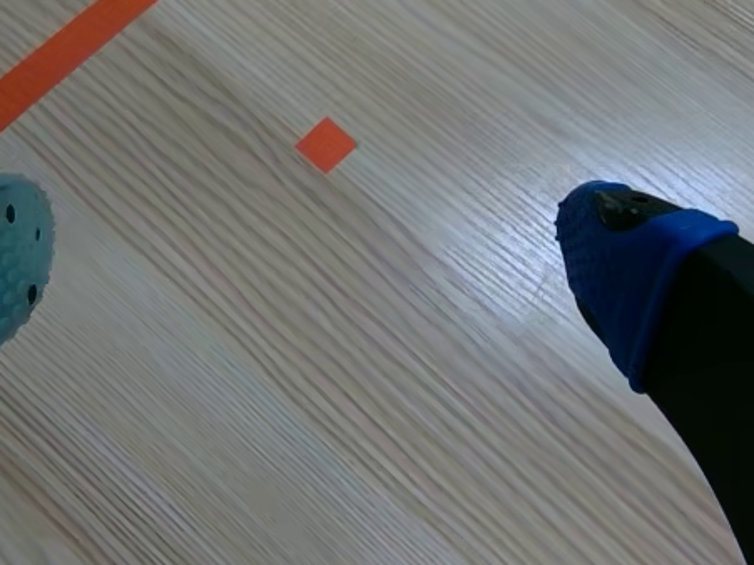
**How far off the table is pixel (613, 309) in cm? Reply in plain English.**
Its height is 17 cm.

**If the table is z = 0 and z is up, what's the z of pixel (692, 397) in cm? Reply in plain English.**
Its height is 18 cm.

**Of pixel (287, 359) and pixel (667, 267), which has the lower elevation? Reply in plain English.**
It's pixel (287, 359).

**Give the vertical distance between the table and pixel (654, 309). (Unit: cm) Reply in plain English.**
Its height is 18 cm.

